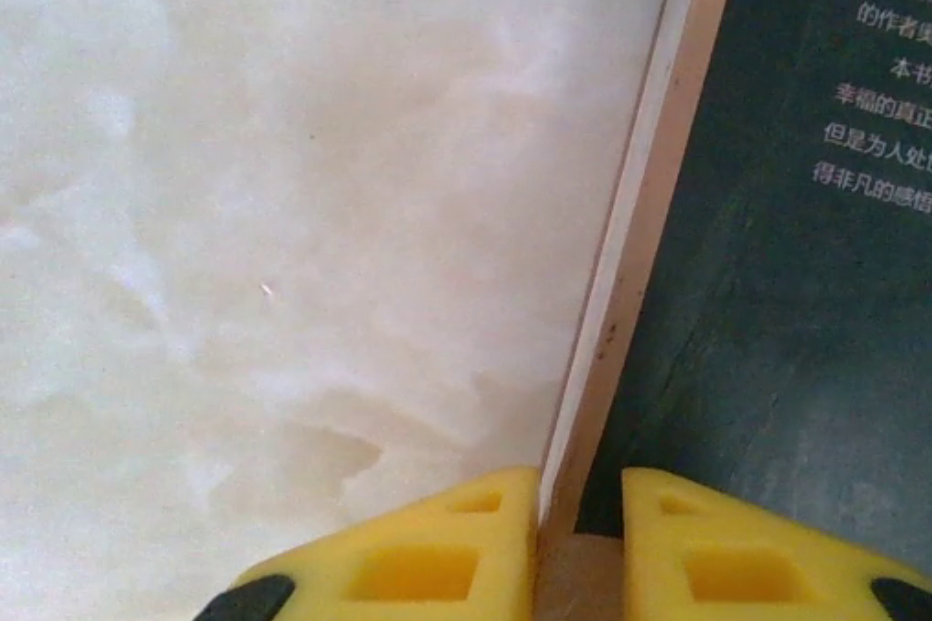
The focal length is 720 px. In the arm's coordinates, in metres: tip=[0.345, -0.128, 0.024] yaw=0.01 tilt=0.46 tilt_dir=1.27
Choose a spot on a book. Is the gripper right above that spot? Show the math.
Book: at (876, 315)
Spot straight below the gripper: (580, 503)
Offset right in the image ≈ 0.037 m
Offset up in the image ≈ 0.026 m
Image right, in the arm's axes = (cos(yaw), sin(yaw)) = (cos(0.01), sin(0.01)) = (1.000, 0.010)
Image up, in the arm's axes = (-sin(yaw), cos(yaw)) = (-0.010, 1.000)
Move = offset right · image right + offset up · image up = 0.037 · (1.000, 0.010) + 0.026 · (-0.010, 1.000) = (0.037, 0.026) m
Goal = tip + move = (0.345, -0.128) + (0.037, 0.026) = (0.382, -0.102) m
Length of the move = √(0.037² + 0.026²) = 0.045 m
Lined up (within 0.02 m)? 0.045 ≥ 0.02, so no
